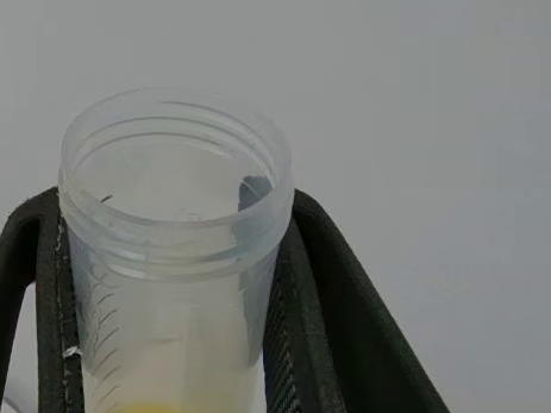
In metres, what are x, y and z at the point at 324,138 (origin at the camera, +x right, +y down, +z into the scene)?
(0.018, -0.028, 0.339)

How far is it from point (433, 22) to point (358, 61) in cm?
3.1

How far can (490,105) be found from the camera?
314mm

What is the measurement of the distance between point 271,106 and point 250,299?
9.30 inches

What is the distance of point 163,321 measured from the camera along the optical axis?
0.109m

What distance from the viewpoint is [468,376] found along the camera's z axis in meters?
0.344

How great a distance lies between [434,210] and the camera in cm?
33.1

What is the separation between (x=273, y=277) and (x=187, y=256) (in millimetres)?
17

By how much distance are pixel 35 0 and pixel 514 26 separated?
8.36 inches

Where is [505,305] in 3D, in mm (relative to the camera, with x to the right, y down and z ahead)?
(87, 40, 331)

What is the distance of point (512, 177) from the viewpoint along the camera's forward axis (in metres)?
0.319

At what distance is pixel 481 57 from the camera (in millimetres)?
311

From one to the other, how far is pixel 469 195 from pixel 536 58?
5.5 centimetres

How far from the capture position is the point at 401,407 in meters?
0.094

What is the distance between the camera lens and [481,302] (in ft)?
1.096

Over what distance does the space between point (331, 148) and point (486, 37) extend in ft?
0.232

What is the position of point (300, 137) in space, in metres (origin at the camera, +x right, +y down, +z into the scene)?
(0.009, -0.029, 0.342)

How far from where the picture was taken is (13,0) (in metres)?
0.372
